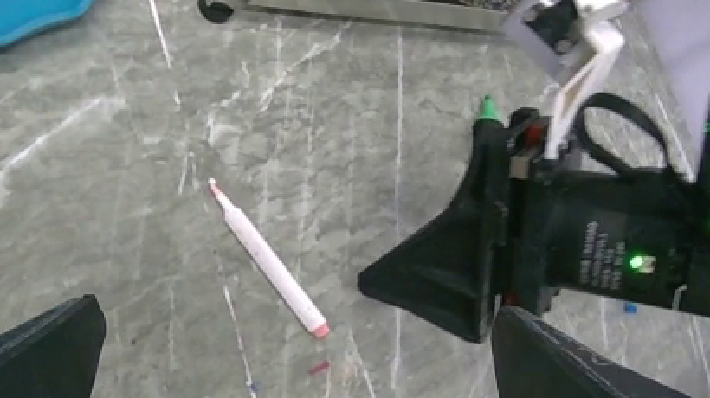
fingertips to the white pen along approach axis: 177 mm.
left/right shift for the white pen: 40 mm to the left.
